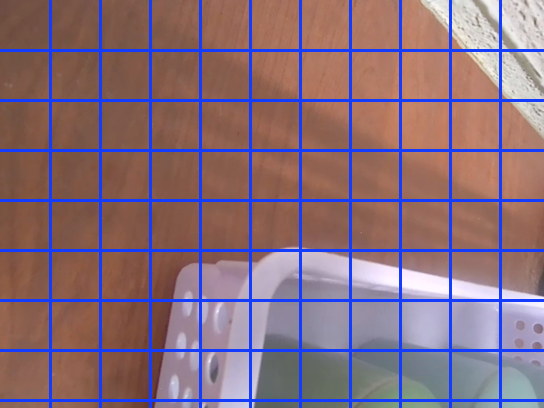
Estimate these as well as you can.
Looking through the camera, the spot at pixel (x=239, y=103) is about 19.9 cm away.
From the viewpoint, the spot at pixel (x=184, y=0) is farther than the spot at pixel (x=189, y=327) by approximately 3.7 cm.
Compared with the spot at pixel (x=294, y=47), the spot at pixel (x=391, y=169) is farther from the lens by 4.2 cm.
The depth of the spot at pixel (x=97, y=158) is 16.3 cm.
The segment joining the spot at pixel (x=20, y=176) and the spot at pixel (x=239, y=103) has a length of 9.5 cm.
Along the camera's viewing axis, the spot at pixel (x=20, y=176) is 15.0 cm out.
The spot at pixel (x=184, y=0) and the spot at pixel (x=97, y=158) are 7.9 cm apart.
